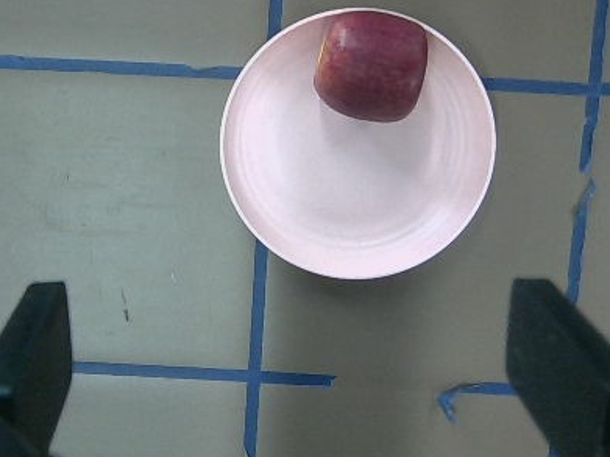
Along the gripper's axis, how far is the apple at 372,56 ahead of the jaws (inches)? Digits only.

12.5

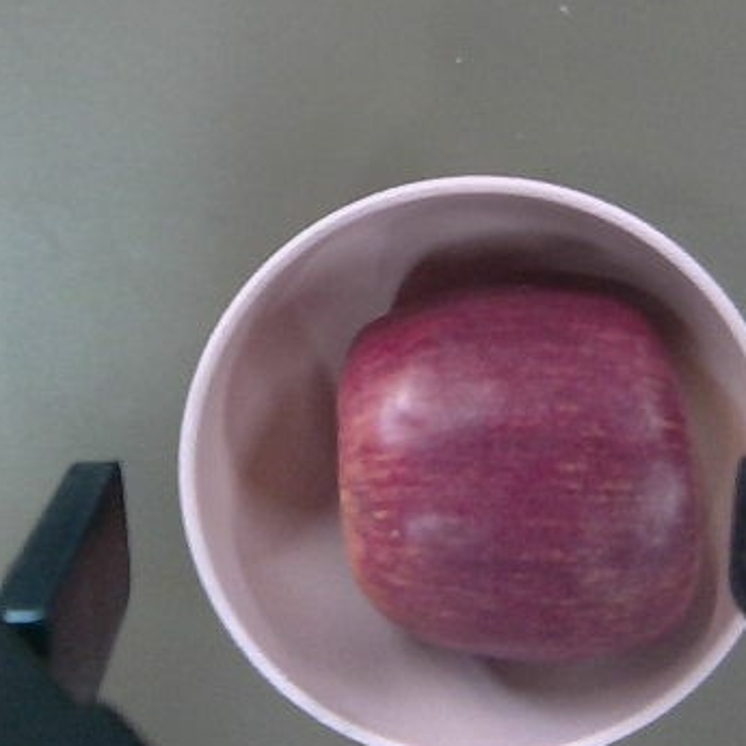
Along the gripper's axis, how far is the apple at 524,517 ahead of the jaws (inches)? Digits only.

1.0

